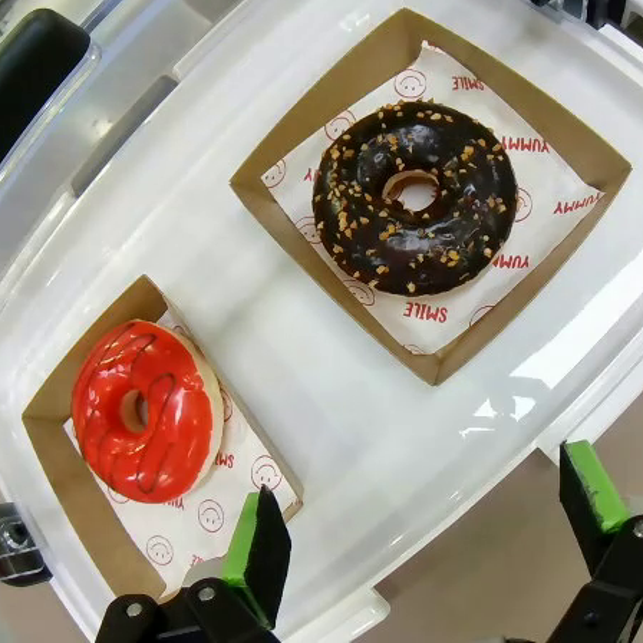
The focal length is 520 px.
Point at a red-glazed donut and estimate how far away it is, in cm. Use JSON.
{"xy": [154, 464], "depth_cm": 23.5}
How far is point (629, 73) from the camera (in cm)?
22.0
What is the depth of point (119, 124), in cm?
28.9
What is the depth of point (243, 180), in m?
0.258
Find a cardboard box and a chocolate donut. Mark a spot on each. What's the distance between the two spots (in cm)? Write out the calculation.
Cardboard box: pixel (389, 48), depth ≈ 24.7 cm
Chocolate donut: pixel (405, 251), depth ≈ 21.6 cm
Difference in the image plane ≈ 11.1 cm
Depth difference = 24.7 - 21.6 = 3.1 cm
Total distance = sqrt(difference in the image plane^2 + depth difference^2) = sqrt(11.1^2 + 3.1^2) = 11.5 cm
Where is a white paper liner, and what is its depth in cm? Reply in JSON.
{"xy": [556, 198], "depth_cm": 23.7}
